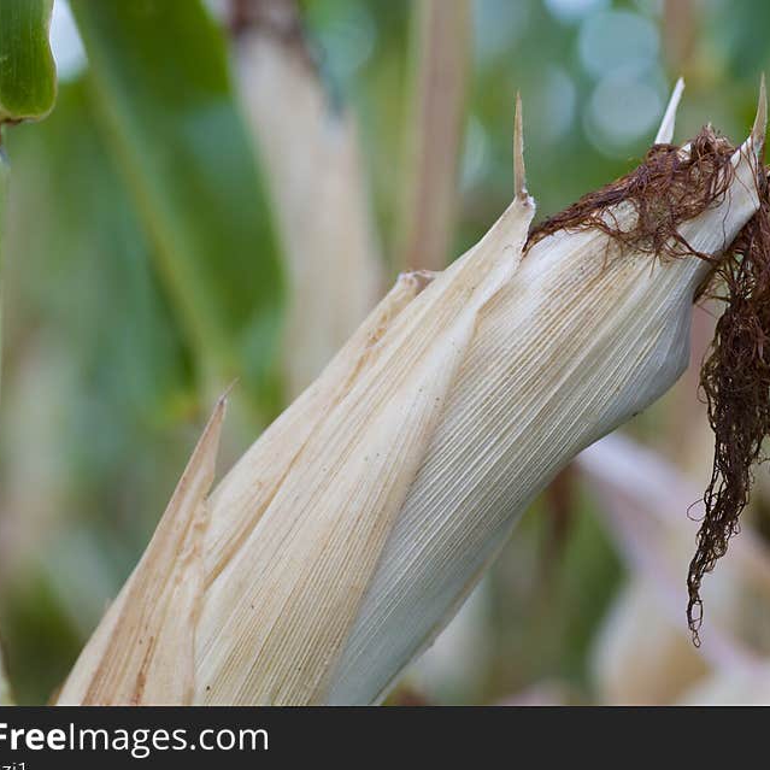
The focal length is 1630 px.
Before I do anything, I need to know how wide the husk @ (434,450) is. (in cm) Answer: The breadth of the husk @ (434,450) is about 5.3 centimetres.
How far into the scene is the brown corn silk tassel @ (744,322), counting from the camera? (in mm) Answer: Seen from the camera, the brown corn silk tassel @ (744,322) lies at a depth of 375 millimetres.
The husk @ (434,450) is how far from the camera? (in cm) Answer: The depth of the husk @ (434,450) is 35.0 centimetres.
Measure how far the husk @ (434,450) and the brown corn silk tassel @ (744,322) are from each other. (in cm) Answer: The distance from the husk @ (434,450) to the brown corn silk tassel @ (744,322) is 8.1 centimetres.
